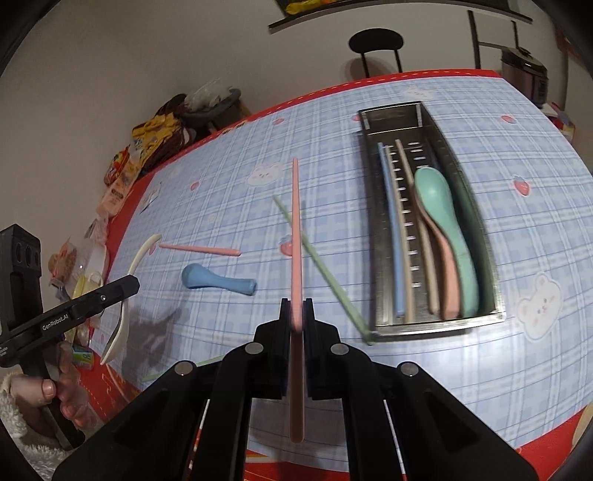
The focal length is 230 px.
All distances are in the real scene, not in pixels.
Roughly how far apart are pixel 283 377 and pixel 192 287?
27.3 centimetres

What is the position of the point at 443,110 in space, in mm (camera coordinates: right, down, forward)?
(240, -220, 260)

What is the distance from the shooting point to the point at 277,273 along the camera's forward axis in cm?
24.8

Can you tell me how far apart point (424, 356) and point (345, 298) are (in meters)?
0.089

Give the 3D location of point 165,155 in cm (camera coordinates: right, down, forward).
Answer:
(-53.4, -37.4, 78.3)

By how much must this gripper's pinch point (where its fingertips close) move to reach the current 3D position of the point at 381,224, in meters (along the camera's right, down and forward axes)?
(0.073, -0.055, 0.057)

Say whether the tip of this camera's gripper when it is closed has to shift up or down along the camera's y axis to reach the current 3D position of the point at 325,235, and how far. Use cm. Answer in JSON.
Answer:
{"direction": "up", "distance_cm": 4.8}

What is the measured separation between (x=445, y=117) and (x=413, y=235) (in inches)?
8.94

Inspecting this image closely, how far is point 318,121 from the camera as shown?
0.367 meters

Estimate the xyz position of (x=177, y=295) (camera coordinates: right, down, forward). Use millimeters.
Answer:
(-175, 74, 303)

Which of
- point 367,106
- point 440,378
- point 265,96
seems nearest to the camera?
point 440,378

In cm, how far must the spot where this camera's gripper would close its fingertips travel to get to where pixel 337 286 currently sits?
8.7

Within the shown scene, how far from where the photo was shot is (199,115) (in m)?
0.885

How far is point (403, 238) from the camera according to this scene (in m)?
0.202

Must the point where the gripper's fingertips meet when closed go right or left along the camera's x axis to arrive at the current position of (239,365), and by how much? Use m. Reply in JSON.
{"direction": "left", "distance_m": 0.019}

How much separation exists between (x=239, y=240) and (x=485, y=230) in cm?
27.8

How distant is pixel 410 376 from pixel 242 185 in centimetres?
35.6

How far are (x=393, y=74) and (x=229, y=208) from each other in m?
0.463

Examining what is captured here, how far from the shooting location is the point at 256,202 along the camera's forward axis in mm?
322

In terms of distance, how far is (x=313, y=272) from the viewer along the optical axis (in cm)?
22.9

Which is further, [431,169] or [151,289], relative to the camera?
[151,289]

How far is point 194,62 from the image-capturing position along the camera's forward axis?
85.7 centimetres

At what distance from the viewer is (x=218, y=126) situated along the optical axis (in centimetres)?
113.2

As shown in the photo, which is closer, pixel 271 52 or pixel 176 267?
pixel 176 267

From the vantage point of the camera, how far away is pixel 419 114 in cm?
24.4

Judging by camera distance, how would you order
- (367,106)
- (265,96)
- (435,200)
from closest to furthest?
(435,200) < (367,106) < (265,96)

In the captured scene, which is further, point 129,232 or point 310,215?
point 129,232
